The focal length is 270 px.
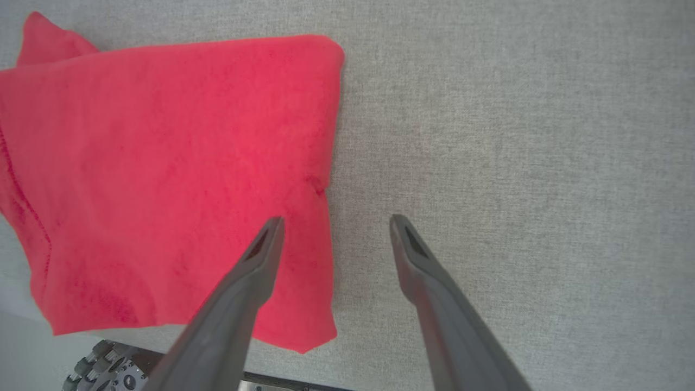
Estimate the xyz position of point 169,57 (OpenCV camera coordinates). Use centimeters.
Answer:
(-9.6, -8.6, 14.0)

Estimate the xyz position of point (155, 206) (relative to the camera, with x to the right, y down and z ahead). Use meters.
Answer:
(-0.112, -0.006, 0.152)

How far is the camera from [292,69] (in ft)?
0.45

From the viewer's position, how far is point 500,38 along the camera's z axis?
134 millimetres

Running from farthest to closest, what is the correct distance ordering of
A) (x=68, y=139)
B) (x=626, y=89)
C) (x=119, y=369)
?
(x=119, y=369)
(x=68, y=139)
(x=626, y=89)

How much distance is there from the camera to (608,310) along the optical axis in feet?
0.45

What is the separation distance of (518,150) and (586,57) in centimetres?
5.7

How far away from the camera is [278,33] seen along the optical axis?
0.15m

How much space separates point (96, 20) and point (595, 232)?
0.34 metres

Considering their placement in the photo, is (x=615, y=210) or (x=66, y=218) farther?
(x=66, y=218)

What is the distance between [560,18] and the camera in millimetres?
129

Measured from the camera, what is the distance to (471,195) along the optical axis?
142 millimetres

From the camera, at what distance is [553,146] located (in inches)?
5.24

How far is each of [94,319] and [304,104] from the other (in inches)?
7.30

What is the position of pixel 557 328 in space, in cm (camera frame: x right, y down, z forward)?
(11.5, 6.2, 14.2)

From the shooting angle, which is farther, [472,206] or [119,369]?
[119,369]

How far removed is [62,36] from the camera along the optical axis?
5.80 inches

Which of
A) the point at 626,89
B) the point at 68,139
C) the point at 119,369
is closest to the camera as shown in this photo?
the point at 626,89

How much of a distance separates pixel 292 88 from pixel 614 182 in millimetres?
171

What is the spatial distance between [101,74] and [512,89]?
0.727 feet

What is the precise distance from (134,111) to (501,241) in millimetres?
214

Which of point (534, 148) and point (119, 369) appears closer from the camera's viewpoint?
point (534, 148)

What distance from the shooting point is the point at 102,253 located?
157mm
